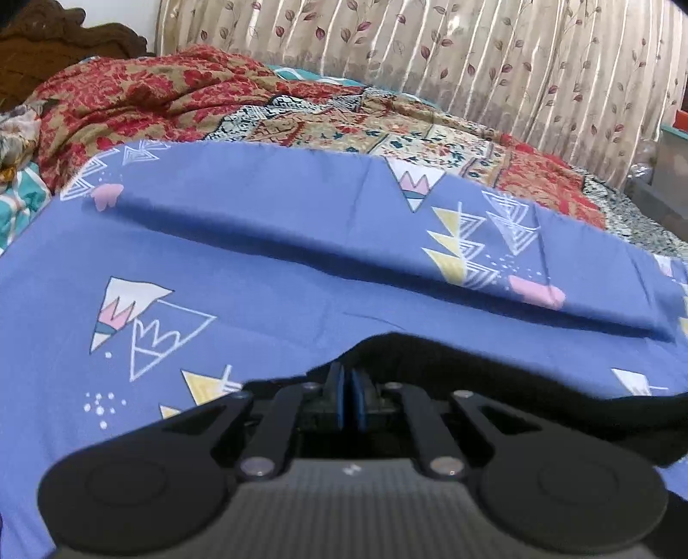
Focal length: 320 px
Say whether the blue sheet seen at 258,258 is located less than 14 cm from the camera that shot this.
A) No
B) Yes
A
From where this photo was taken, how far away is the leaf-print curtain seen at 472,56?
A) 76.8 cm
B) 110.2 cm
A
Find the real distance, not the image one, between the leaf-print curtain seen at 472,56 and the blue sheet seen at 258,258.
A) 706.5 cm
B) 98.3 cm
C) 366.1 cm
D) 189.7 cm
B
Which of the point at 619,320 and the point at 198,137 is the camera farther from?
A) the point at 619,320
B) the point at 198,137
B
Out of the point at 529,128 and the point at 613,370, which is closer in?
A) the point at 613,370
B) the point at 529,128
A
